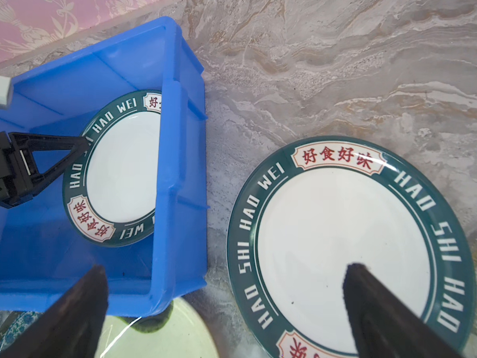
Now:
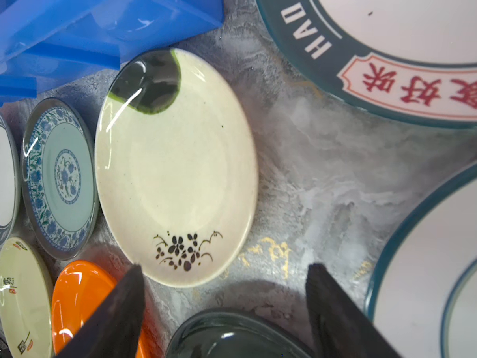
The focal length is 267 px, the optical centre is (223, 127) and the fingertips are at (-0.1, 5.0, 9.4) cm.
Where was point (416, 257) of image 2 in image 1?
out of view
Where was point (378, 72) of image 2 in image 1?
[297, 345]
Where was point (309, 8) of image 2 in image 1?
[260, 289]
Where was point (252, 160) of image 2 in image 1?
out of view
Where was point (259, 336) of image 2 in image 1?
out of view
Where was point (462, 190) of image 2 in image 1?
out of view
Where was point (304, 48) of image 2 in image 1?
[257, 319]
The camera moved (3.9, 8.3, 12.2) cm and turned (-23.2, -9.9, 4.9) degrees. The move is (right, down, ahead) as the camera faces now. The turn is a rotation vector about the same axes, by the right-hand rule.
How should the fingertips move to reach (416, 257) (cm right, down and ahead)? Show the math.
Same point in image 1: out of view, so can't triangulate
Depth by eye: about 11.0 cm
Right of the camera: about 7.9 cm
Down from the camera: about 5.0 cm
Offset = (right, down, depth) - fingertips = (7.9, 5.0, 11.0) - (-0.1, 5.0, 9.4) = (8.0, 0.0, 1.6) cm
Would the fingertips close on that exact spot? no
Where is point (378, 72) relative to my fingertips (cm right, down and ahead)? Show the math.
Same point in image 1: (297, 345)
Lens distortion: small, but non-square pixels can throw off triangulation
Depth by eye: about 11.7 cm
Right of the camera = (x - centre x) * depth / focal length = (378 - 223) * 11.7 / 267 = 6.8 cm
Down from the camera = (y - centre y) * depth / focal length = (72 - 127) * 11.7 / 267 = -2.4 cm
Offset = (right, down, depth) - fingertips = (6.8, -2.4, 11.7) - (-0.1, 5.0, 9.4) = (6.9, -7.4, 2.3) cm
Would the fingertips close on that exact spot? no
